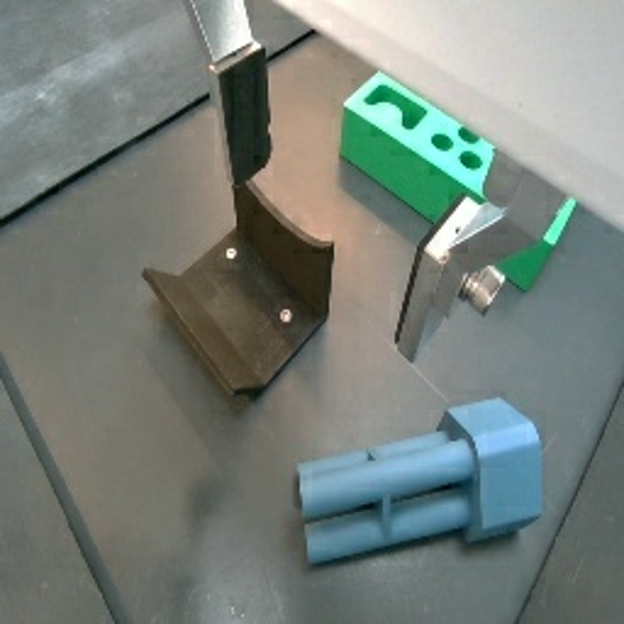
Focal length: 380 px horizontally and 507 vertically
Depth comparison of the spot at pixel (193, 52) and the spot at pixel (603, 247): the farther is the spot at pixel (193, 52).
The nearer to the camera, of the spot at pixel (49, 162) and the spot at pixel (527, 322), is the spot at pixel (527, 322).
The actual distance between the spot at pixel (240, 544) and the spot at pixel (603, 247) is close to 41.2 centimetres.
Measured from the camera, the spot at pixel (88, 330) is 33.3 centimetres away.
The vector from the spot at pixel (49, 162) to the spot at pixel (166, 259) has a length of 16.2 centimetres.
The nearer to the camera, of the spot at pixel (240, 544) and the spot at pixel (166, 259), is the spot at pixel (240, 544).
